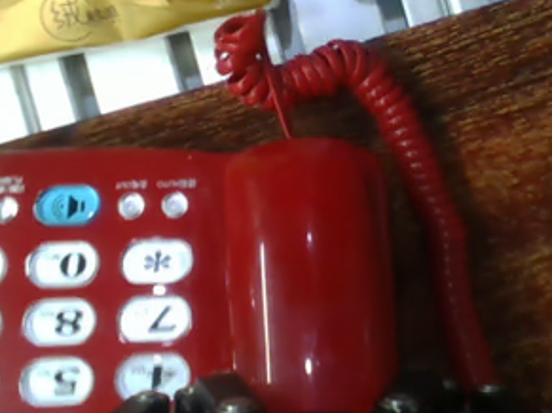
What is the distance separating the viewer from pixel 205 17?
292 millimetres

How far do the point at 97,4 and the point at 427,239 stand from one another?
5.56 inches

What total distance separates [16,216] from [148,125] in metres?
0.057

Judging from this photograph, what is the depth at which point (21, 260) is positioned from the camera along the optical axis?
11.56 inches

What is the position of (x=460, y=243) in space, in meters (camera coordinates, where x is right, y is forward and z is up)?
(0.066, 0.303, -0.013)

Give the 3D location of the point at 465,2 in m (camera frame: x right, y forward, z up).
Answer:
(0.070, 0.309, 0.075)

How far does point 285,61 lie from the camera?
316mm

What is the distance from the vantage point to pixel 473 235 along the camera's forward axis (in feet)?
1.018

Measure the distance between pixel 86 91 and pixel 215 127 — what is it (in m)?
0.051

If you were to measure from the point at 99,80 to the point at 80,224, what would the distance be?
0.197 ft

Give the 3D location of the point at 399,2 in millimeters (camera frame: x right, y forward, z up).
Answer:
(46, 312, 76)

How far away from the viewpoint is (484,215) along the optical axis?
12.19 inches

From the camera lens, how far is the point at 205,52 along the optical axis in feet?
1.046

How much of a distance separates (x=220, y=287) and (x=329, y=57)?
0.087 m

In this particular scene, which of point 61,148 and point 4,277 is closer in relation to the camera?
point 4,277

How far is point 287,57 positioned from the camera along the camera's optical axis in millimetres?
316

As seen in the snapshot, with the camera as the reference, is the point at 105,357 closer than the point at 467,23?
Yes

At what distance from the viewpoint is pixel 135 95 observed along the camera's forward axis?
32.2 centimetres

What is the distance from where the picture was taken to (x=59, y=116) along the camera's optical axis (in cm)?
32.5

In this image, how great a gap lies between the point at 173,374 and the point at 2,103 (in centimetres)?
12.4
